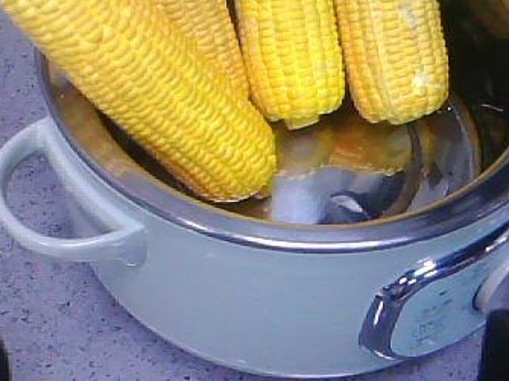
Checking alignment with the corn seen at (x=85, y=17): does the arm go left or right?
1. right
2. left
2
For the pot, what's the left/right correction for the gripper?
0.7cm right
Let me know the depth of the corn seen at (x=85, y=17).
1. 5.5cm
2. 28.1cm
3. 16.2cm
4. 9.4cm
2
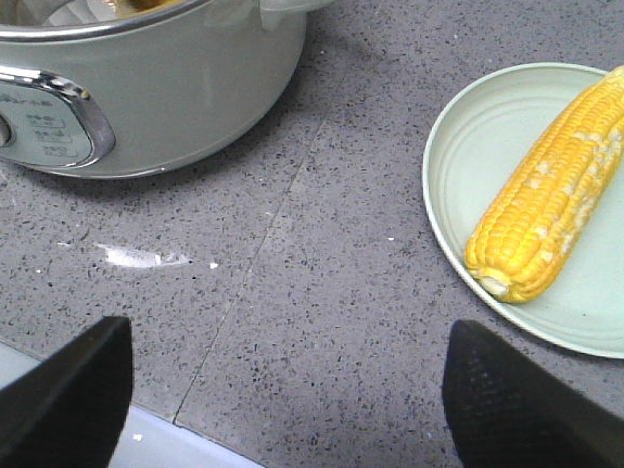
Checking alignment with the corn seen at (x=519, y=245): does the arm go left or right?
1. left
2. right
2
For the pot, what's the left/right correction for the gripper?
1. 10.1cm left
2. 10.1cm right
1
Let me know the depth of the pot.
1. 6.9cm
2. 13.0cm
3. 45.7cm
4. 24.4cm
4
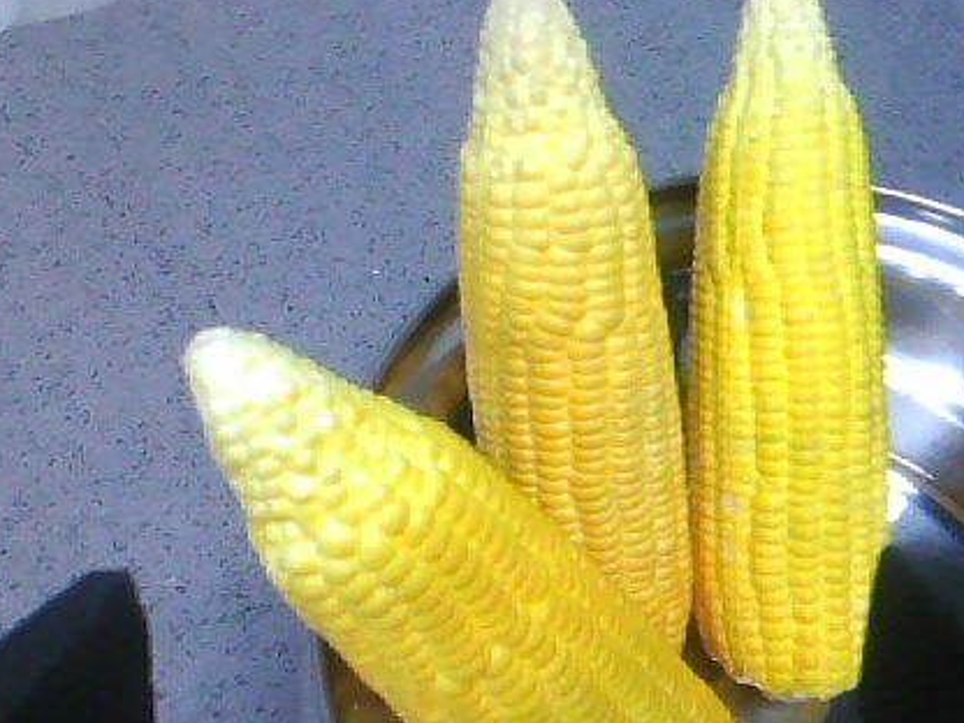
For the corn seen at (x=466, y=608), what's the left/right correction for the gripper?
0.6cm left
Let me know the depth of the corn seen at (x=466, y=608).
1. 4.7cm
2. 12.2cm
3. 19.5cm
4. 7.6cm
3
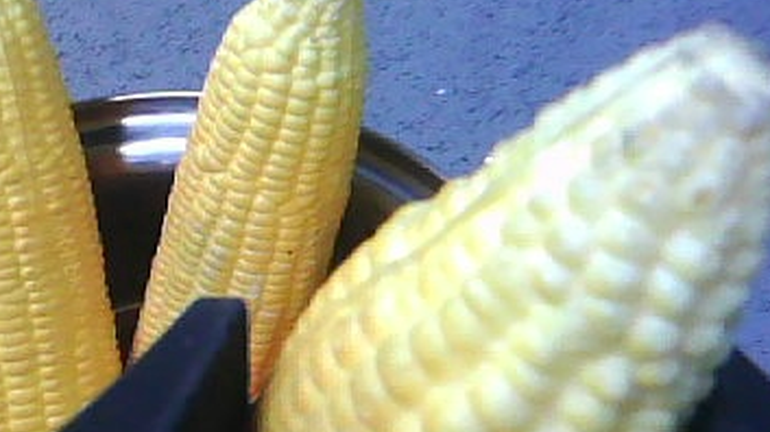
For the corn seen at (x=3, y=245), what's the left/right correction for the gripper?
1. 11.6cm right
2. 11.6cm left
2
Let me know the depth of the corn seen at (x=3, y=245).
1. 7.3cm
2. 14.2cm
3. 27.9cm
3
